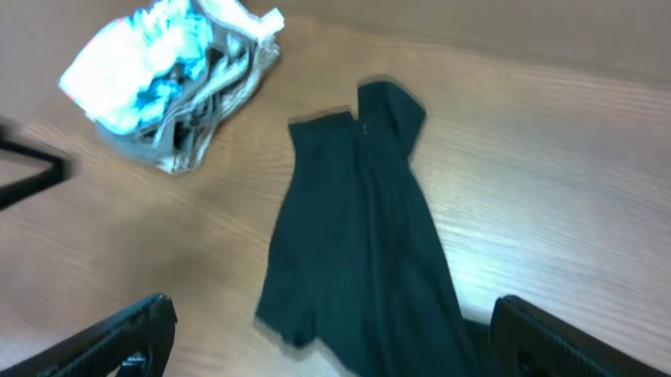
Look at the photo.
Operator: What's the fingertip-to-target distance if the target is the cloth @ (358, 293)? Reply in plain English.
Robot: The separation between the fingertips and the cloth @ (358, 293) measures 33 cm.
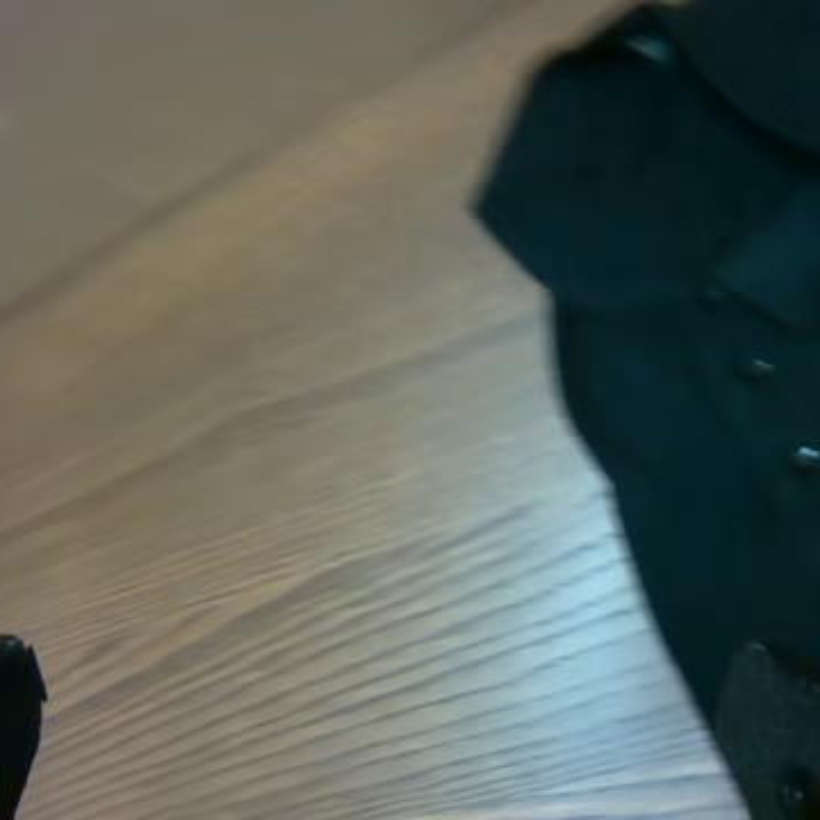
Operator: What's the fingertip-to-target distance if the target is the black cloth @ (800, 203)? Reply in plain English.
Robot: The separation between the fingertips and the black cloth @ (800, 203) measures 28 cm.
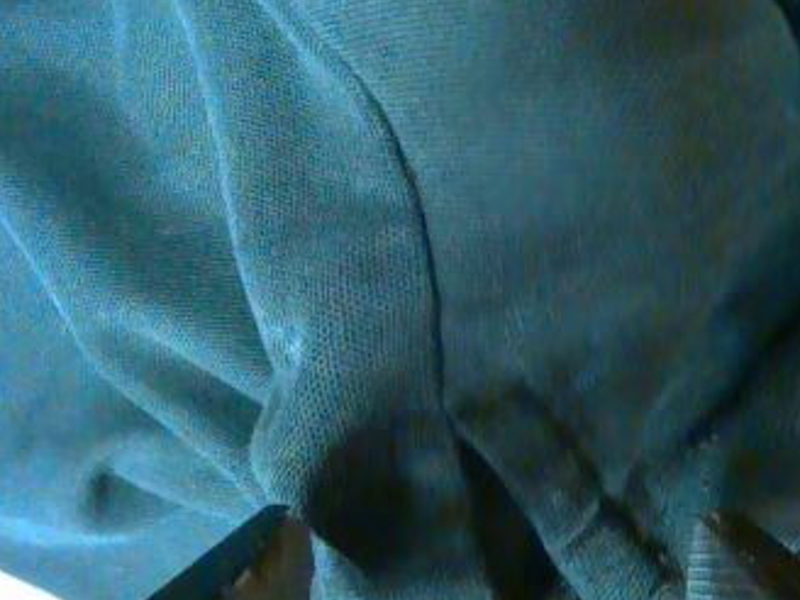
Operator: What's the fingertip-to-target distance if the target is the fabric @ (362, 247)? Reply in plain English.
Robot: The separation between the fingertips and the fabric @ (362, 247) measures 4 cm.
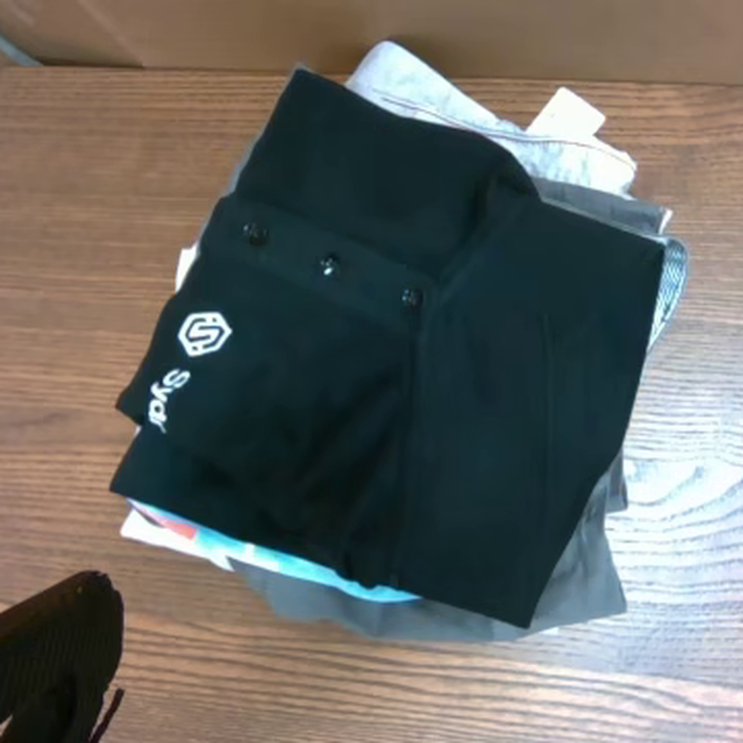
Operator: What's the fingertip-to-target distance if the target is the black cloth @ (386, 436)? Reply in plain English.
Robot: The separation between the fingertips and the black cloth @ (386, 436) measures 19 cm.
